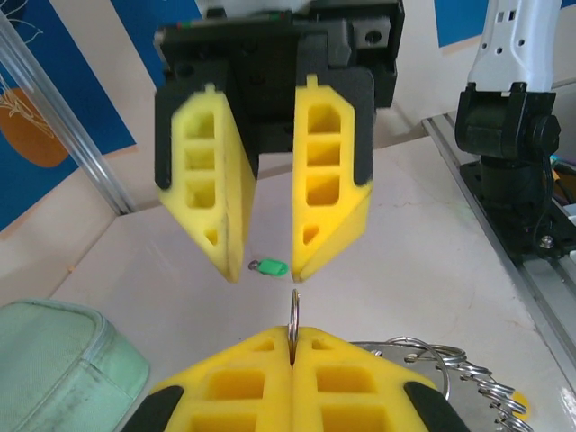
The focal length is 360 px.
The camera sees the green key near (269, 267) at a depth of 48 cm.
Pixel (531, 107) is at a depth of 33 cm.
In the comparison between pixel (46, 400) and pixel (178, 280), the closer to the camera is pixel (46, 400).
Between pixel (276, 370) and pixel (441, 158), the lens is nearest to pixel (276, 370).
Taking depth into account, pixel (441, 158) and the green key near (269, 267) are 33 cm apart.
